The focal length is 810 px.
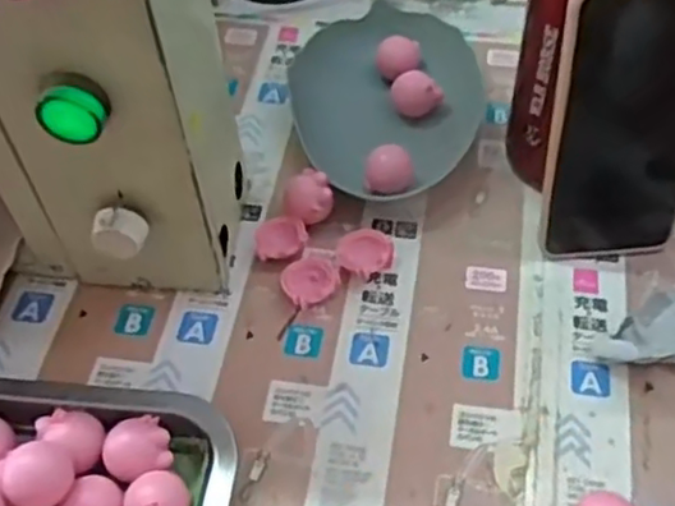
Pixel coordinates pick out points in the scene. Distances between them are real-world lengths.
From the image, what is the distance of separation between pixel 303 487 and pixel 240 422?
0.048 metres

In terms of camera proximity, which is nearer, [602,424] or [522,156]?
[602,424]

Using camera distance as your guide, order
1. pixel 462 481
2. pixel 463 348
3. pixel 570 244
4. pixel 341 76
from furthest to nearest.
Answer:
1. pixel 341 76
2. pixel 570 244
3. pixel 463 348
4. pixel 462 481

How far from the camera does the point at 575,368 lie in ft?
1.402

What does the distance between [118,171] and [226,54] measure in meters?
0.213

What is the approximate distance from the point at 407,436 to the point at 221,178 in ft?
0.567

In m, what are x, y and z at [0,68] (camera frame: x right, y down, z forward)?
(-0.141, -0.078, 0.347)

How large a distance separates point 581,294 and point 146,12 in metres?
0.278

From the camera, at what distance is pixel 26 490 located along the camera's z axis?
0.357m

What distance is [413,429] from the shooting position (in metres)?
0.410

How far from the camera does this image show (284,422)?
16.34 inches

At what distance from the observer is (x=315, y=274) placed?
17.95 inches

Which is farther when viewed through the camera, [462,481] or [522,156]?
[522,156]

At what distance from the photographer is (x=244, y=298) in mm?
460

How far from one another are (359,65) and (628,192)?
0.639 ft

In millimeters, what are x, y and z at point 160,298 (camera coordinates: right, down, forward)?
(-100, 26, 464)

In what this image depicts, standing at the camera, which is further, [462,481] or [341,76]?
[341,76]

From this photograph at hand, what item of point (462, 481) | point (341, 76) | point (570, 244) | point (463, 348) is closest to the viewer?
point (462, 481)

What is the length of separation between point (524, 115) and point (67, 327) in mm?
285

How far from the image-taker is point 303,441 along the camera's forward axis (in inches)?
16.11

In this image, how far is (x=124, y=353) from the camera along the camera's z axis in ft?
1.454

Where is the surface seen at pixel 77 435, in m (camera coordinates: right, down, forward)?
(-0.122, 0.086, 0.387)

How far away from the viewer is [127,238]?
1.309ft
